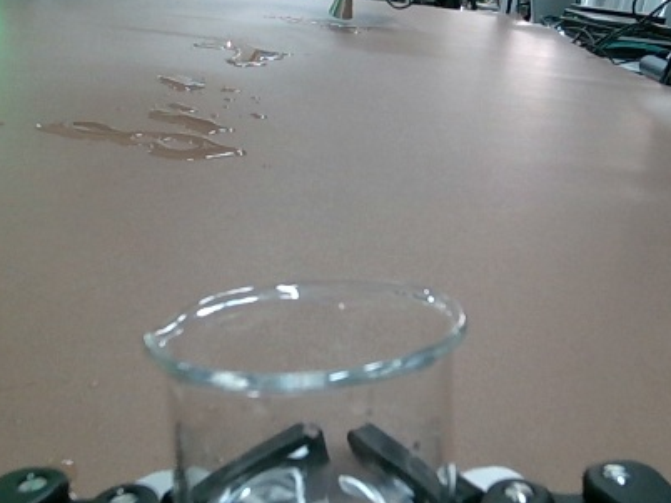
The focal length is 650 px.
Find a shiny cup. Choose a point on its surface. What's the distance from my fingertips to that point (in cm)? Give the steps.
Where the fingertips would meet: pixel (341, 430), depth ≈ 16.4 cm
Shiny cup: pixel (311, 388), depth ≈ 11.1 cm
Forward = object depth − fingertip depth = 11.1 − 16.4 = -5.3 cm
Right of the fingertips ≈ -0.2 cm
Down from the fingertips ≈ -2.7 cm
Total distance = √(forward² + right² + down²) = √((-5.3)² + (-0.2)² + (-2.7)²) = 6.0 cm
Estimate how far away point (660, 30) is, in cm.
127.5
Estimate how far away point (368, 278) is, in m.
0.260
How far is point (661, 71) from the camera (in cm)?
94.6
